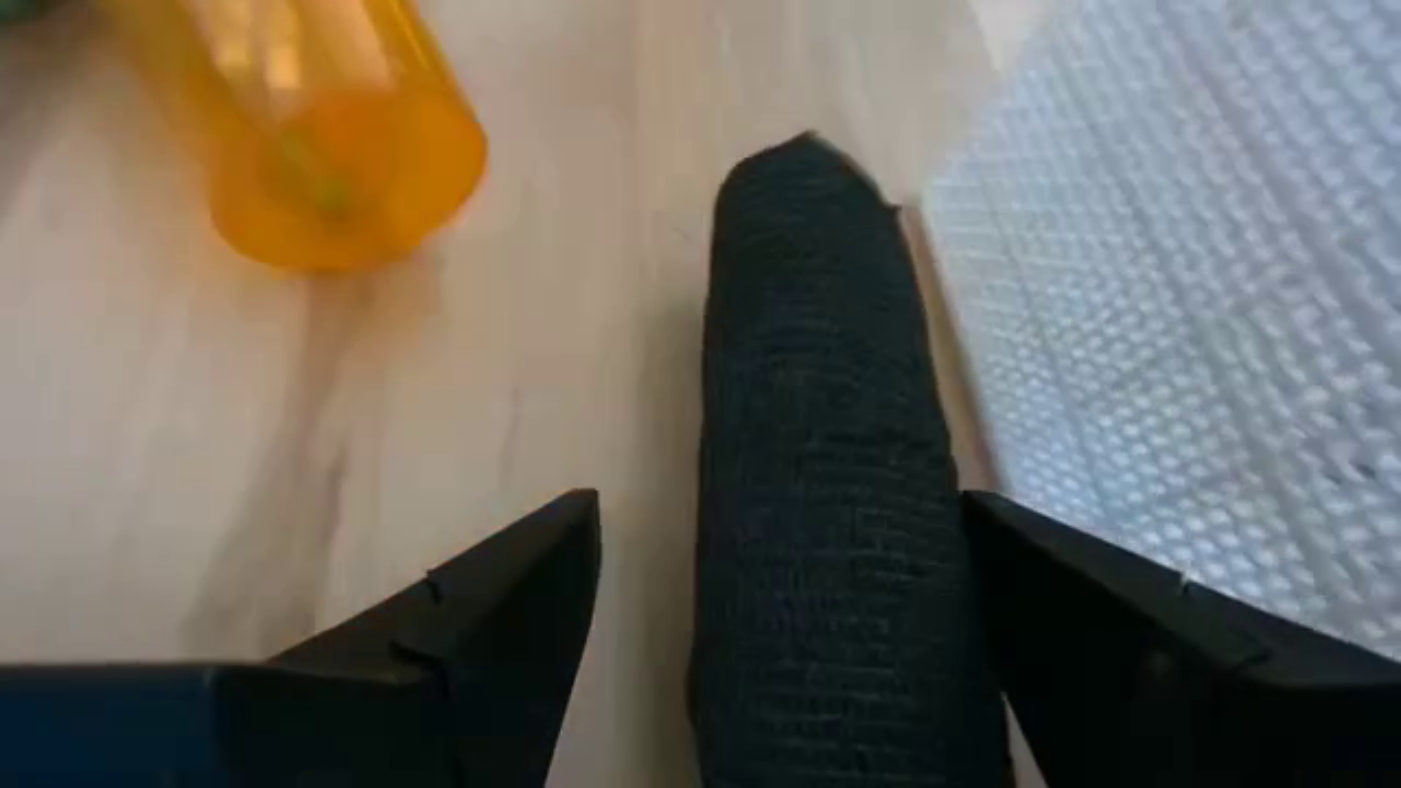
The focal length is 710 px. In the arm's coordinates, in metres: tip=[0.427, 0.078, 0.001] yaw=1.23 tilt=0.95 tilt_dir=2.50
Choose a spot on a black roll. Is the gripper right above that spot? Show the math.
Black roll: pixel (821, 438)
Going straight down, the gripper lands at: (771, 518)
Gap right in the picture ≈ -0.004 m
Gap up in the picture ≈ 0.002 m
Picture right, in the arm's axes = (cos(yaw), sin(yaw)) = (cos(1.23), sin(1.23)) = (0.334, 0.942)
Picture up, in the arm's axes = (-sin(yaw), cos(yaw)) = (-0.942, 0.334)
Move = gap right * picture right + gap up * picture up = -0.004 * (0.334, 0.942) + 0.002 * (-0.942, 0.334) = (-0.003, -0.003) m
New position = tip + move = (0.427, 0.078) + (-0.003, -0.003) = (0.424, 0.075) m
Length of the move = sqrt((-0.003)^2 + (-0.003)^2) = 0.004 m
Lined up (within 0.02 m)? 0.004 < 0.02, so yes
